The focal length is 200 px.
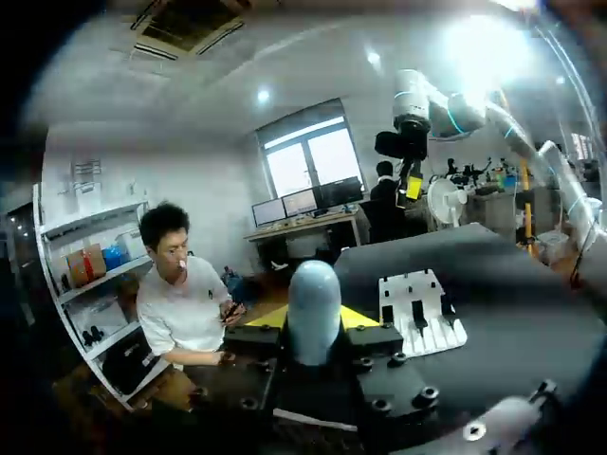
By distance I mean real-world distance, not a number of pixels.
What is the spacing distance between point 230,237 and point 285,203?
0.977 meters

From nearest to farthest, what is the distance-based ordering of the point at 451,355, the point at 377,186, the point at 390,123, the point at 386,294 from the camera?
the point at 451,355 < the point at 386,294 < the point at 377,186 < the point at 390,123

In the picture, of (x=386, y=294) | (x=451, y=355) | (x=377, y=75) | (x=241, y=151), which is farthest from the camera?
(x=241, y=151)

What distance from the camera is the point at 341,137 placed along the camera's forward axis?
2994mm

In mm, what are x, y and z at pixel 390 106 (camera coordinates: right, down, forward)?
(1214, -1955, 2495)

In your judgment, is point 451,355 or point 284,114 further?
point 284,114

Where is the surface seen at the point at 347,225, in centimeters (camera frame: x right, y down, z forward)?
(44.7, -8.7, 251.0)

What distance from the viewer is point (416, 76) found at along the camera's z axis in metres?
0.341

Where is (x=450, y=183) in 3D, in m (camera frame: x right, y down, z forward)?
(0.995, -0.351, 1.164)

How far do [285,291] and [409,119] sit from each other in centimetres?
231.4

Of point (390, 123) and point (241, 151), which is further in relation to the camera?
point (241, 151)

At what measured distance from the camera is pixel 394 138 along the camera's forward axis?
375mm

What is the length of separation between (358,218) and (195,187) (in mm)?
2225

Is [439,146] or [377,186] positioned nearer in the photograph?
[377,186]

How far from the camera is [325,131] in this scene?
3.050m

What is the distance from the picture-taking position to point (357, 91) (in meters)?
2.551

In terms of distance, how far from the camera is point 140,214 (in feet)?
4.268

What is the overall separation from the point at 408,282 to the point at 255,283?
2.192 metres

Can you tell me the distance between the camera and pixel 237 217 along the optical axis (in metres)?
2.931

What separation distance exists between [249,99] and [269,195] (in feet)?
5.887

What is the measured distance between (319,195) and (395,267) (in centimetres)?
239.9

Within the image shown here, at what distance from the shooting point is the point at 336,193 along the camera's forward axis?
2806mm

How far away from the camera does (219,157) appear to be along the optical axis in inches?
107.76
